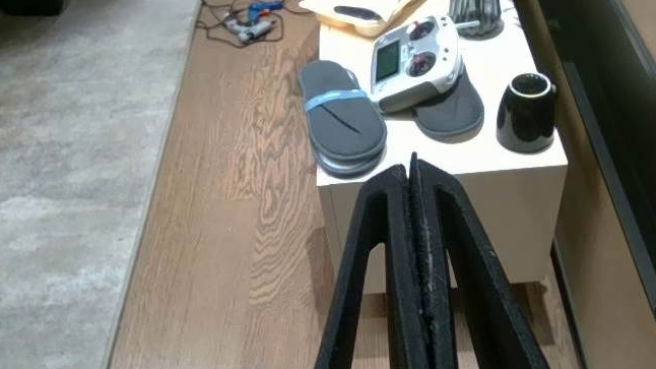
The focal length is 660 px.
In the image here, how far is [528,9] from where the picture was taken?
1.36 metres

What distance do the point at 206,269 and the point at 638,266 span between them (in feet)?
2.85

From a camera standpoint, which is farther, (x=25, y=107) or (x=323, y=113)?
(x=25, y=107)

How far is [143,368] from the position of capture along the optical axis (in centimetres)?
124.8

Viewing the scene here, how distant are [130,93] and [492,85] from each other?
1.12 m

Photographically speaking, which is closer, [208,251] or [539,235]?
[539,235]

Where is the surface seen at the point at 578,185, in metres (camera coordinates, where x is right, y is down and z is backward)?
(0.425, 0.000, -1.101)

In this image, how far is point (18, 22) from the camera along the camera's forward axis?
85.63 inches

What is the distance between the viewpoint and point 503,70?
111.9cm

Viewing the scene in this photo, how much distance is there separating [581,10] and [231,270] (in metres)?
0.85

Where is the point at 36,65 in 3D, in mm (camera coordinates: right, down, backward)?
(-882, -357, -1995)

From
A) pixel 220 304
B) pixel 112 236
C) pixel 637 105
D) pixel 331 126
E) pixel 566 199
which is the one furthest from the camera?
pixel 112 236

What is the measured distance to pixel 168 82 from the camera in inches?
73.43

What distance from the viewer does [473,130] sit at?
3.339ft

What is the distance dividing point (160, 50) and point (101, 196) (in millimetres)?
594

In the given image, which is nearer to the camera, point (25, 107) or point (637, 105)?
point (637, 105)

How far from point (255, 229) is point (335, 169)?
525 mm

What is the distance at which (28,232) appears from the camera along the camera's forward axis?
1.52 m

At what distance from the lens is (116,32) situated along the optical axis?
6.801 ft

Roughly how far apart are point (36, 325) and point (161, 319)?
26.2cm

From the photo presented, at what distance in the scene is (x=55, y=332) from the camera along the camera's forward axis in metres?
1.32

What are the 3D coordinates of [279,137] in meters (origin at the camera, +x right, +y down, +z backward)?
(-0.128, -0.120, -1.662)

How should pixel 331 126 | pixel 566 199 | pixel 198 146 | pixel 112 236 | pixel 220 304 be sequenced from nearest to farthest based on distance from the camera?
1. pixel 331 126
2. pixel 566 199
3. pixel 220 304
4. pixel 112 236
5. pixel 198 146
